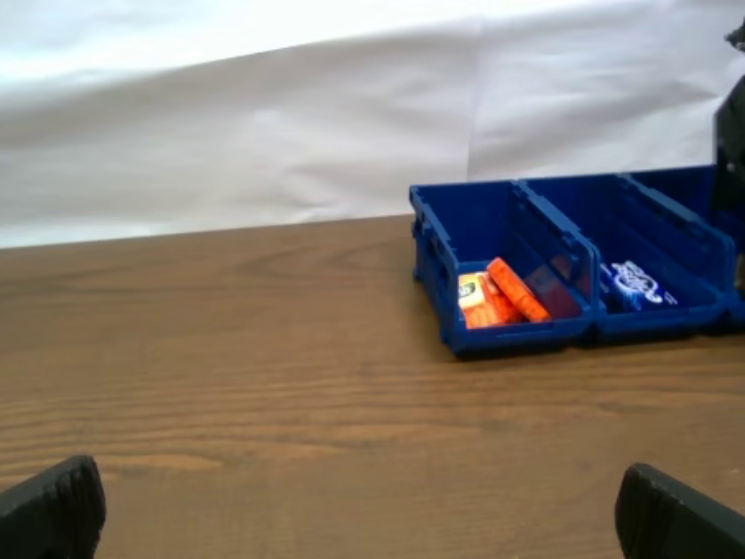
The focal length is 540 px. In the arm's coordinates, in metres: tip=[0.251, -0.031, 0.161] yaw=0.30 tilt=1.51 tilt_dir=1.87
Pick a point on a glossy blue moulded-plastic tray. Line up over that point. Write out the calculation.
Glossy blue moulded-plastic tray: pixel (563, 224)
Going straight down, the gripper lands: below the image
Error right in the image ~ 0.138 m
Error up in the image ~ 0.310 m
Image right, in the arm's axes = (cos(yaw), sin(yaw)) = (cos(0.30), sin(0.30)) = (0.955, 0.296)
Image up, in the arm's axes = (-sin(yaw), cos(yaw)) = (-0.296, 0.955)
Move = error right * image right + error up * image up = 0.138 * (0.955, 0.296) + 0.310 * (-0.296, 0.955) = (0.040, 0.337) m
New position = tip + move = (0.251, -0.031) + (0.040, 0.337) = (0.291, 0.306) m
Distance to move = sqrt(0.040**2 + 0.337**2) = 0.339 m
Lined up before moving (within 0.02 m)? 0.339 >= 0.02, so no
